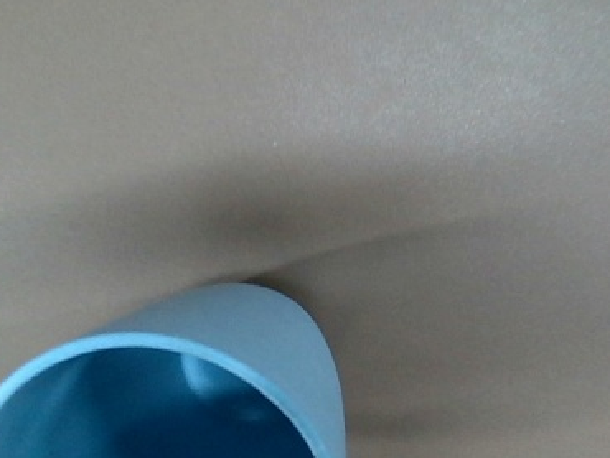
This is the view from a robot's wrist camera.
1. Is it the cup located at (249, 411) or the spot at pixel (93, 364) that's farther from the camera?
the cup located at (249, 411)
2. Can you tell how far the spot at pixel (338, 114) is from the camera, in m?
roughly 0.210m
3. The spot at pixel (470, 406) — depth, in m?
roughly 0.215m
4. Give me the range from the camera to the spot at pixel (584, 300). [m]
roughly 0.207m
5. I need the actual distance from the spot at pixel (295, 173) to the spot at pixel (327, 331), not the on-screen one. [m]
roughly 0.055m
